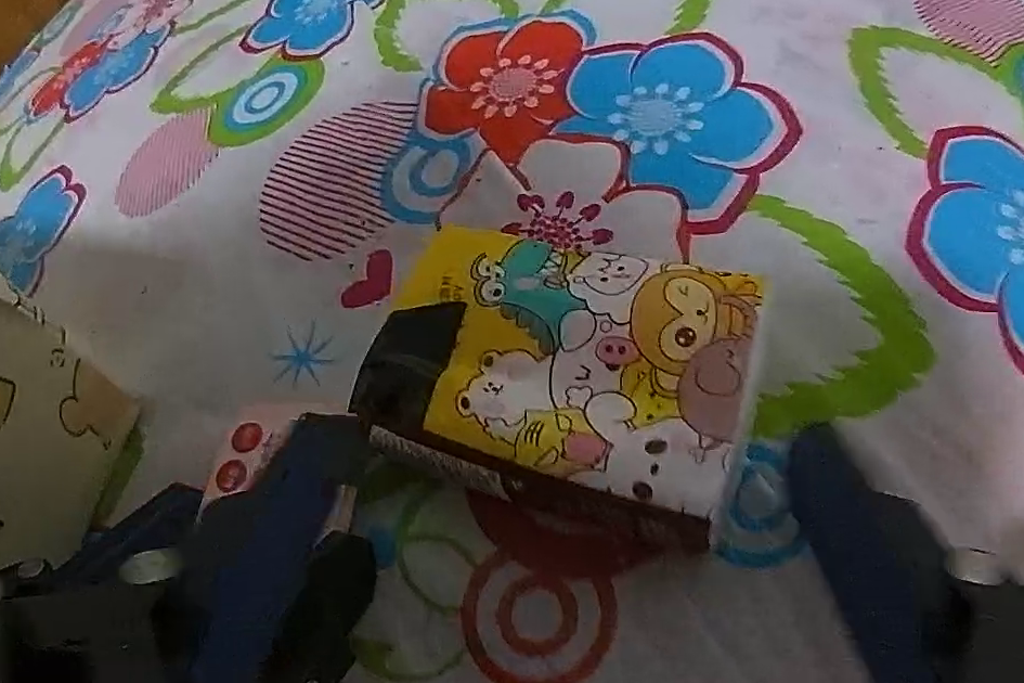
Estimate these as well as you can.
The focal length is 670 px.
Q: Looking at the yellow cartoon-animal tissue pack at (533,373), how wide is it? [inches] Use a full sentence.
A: The width across the yellow cartoon-animal tissue pack at (533,373) works out to 2.0 in.
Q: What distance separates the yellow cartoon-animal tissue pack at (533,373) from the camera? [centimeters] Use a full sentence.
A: The range from the camera to the yellow cartoon-animal tissue pack at (533,373) is 11.8 cm.
